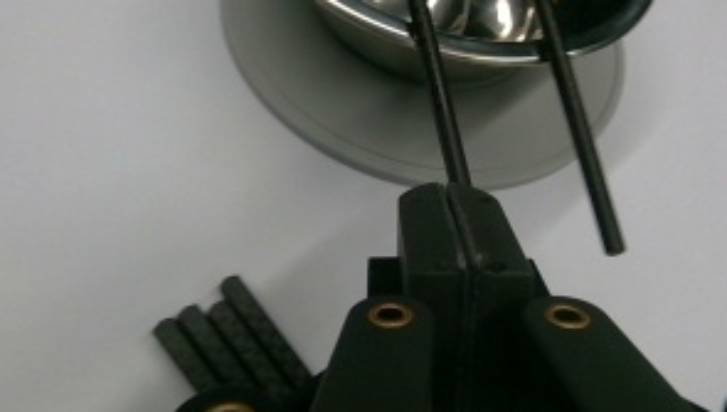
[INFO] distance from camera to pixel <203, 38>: 189 millimeters
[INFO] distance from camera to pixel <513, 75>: 194 millimeters
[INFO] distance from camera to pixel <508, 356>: 78 millimeters
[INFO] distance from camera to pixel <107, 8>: 189 millimeters
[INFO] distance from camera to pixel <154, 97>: 176 millimeters
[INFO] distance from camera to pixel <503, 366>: 79 millimeters
